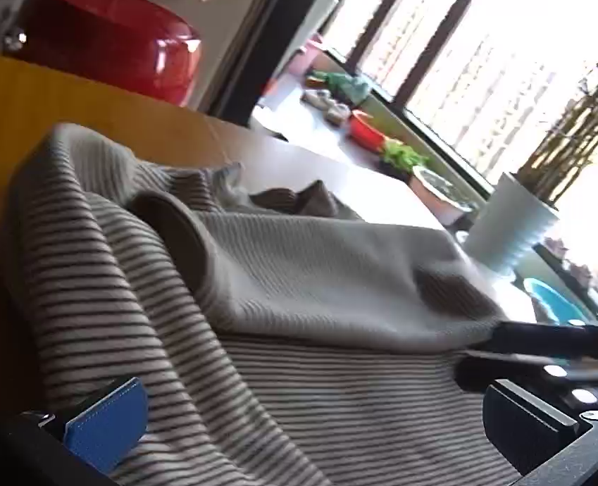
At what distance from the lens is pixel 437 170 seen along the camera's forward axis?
9.136ft

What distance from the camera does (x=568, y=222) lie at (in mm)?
2152

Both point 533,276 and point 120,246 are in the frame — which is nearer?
point 120,246

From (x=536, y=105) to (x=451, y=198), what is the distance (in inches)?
27.53

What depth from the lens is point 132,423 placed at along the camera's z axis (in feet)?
0.40

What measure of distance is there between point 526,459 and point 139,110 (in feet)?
1.31

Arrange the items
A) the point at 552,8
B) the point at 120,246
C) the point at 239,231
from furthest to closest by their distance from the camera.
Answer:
the point at 552,8, the point at 239,231, the point at 120,246

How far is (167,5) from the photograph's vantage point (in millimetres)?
801

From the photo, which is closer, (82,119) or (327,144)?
(82,119)

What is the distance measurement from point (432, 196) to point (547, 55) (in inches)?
40.70

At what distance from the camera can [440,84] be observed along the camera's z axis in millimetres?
3006

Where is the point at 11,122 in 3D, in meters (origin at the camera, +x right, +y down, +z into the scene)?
(-0.190, -0.080, 0.305)

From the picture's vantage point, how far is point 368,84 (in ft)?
10.97

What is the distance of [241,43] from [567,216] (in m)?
1.72

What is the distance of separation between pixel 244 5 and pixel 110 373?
2.843ft

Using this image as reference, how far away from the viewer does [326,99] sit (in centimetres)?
313.3

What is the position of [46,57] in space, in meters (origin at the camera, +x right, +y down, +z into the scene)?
(-0.276, -0.204, 0.504)

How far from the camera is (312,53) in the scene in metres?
3.63

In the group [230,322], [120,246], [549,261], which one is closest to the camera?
[120,246]

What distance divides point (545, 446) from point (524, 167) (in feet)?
7.08

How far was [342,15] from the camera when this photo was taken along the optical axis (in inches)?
153.73

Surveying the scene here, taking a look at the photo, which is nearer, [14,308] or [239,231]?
[14,308]

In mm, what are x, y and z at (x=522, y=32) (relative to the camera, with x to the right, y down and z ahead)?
(1221, -1164, 2547)
